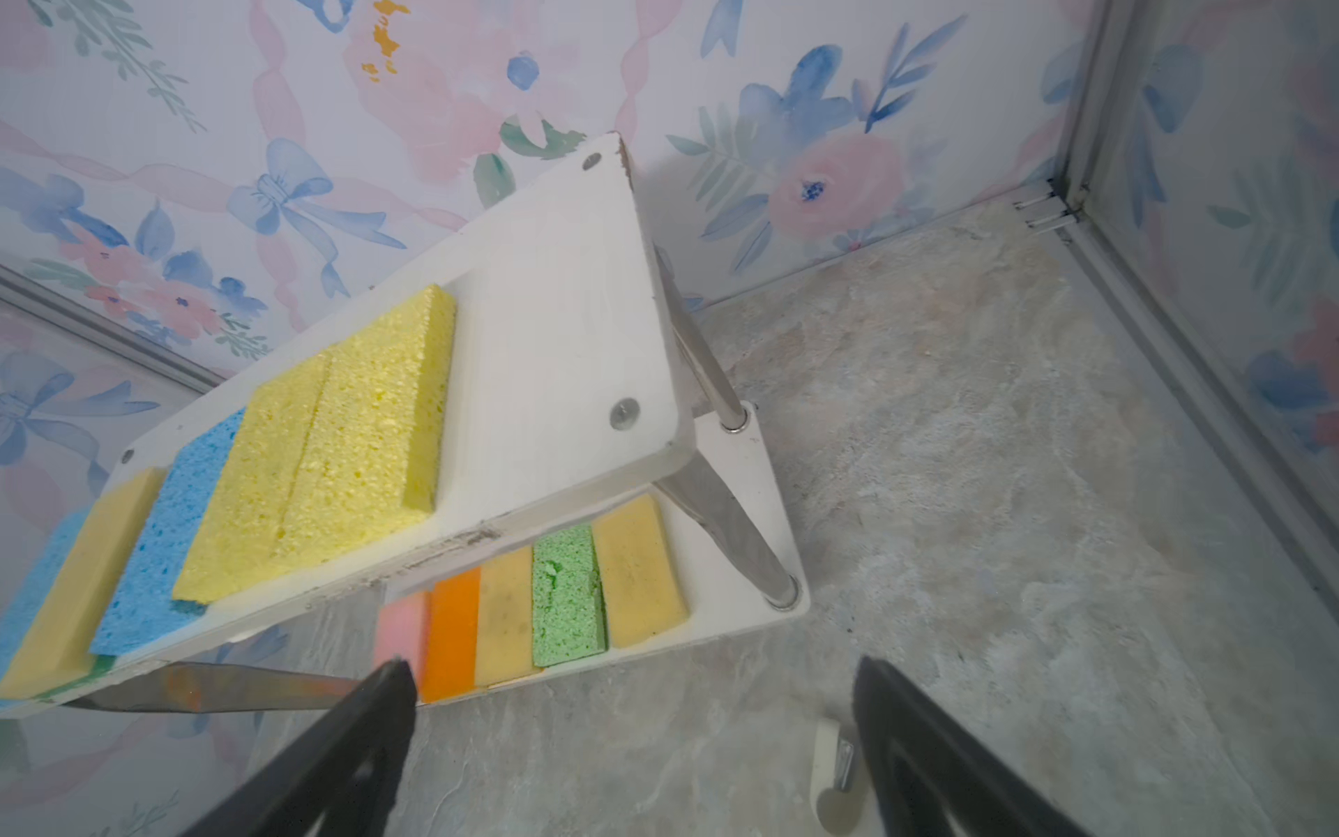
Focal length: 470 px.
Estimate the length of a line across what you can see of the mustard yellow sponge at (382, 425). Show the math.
Real span ~ 12.1 cm
Endpoints: (348, 551), (420, 292)
Span in the image = sqrt((420 - 348)**2 + (551 - 292)**2) = 269 px
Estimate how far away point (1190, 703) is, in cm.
30.5
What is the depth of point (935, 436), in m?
0.448
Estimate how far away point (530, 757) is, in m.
0.482
